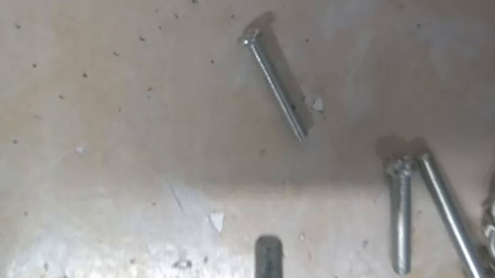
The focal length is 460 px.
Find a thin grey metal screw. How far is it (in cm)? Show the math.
Pixel: (250, 40)
Edge pixels: (248, 30), (297, 139)
Size in the image = √((297 - 248)² + (139 - 30)²) = 120 px
True size ≈ 3.2 cm
Distance = focal length × true size / size in the image = 460 × 3.2 / 120 = 12.3 cm
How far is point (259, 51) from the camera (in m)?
0.128
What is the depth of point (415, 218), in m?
0.136
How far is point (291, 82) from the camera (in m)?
0.130
